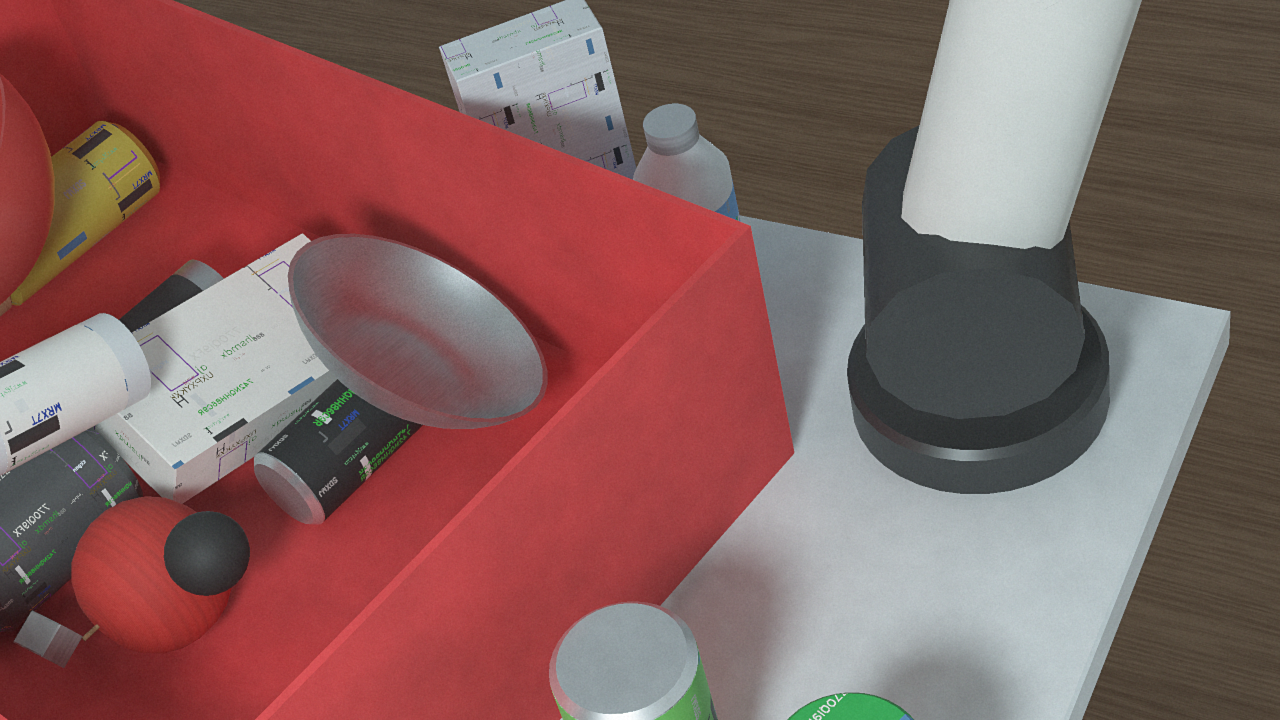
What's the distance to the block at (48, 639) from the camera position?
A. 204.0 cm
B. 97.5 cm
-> B
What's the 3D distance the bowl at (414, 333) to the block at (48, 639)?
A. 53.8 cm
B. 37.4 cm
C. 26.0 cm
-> C
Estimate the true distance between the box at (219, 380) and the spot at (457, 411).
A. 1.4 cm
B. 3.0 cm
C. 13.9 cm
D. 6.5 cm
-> C
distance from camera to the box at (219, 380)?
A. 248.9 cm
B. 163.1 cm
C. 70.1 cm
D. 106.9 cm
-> D
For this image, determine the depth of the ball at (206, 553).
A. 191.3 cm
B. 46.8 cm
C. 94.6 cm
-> C
